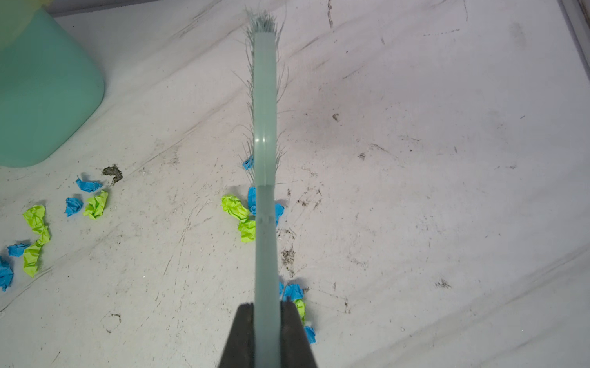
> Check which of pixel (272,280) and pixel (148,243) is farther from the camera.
pixel (148,243)
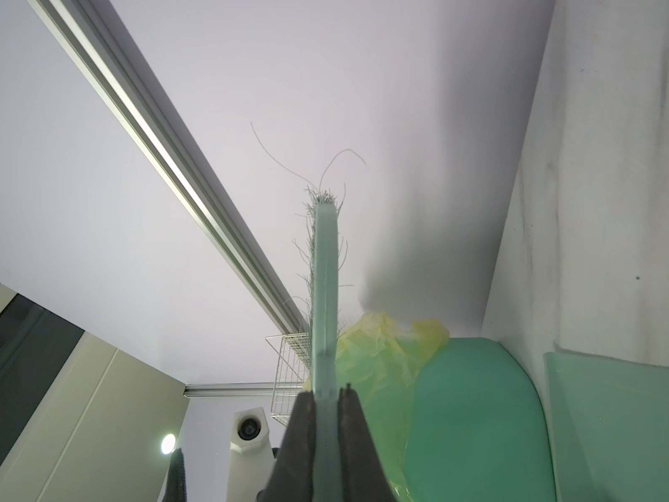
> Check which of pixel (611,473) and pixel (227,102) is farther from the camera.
pixel (227,102)
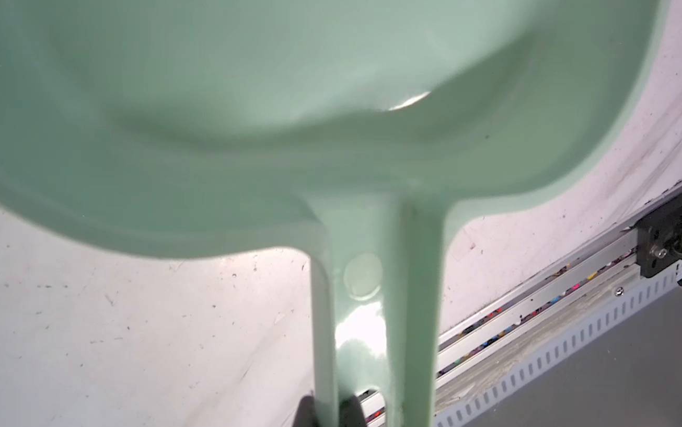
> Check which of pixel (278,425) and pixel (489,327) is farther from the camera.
pixel (489,327)
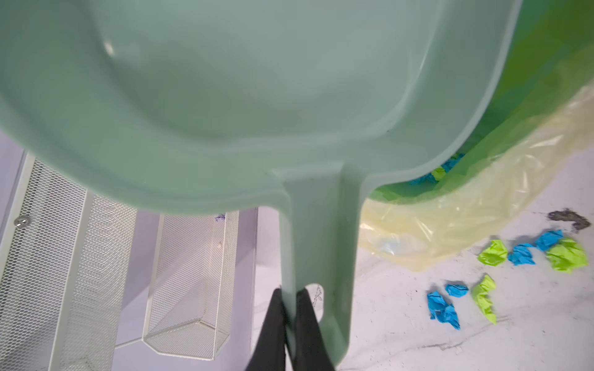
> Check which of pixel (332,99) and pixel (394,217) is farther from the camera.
pixel (394,217)
